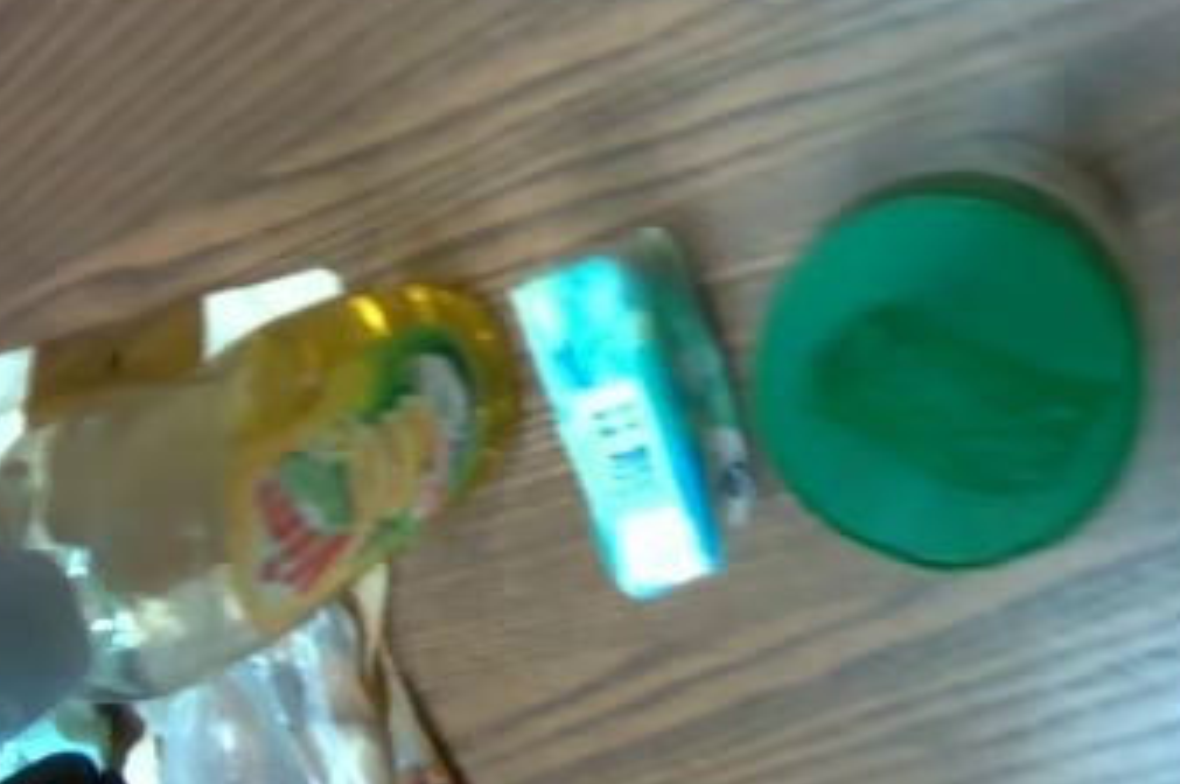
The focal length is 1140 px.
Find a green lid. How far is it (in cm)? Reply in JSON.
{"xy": [950, 344], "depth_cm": 18.5}
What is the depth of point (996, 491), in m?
0.19
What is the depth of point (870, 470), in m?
0.20
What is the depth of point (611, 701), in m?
0.34
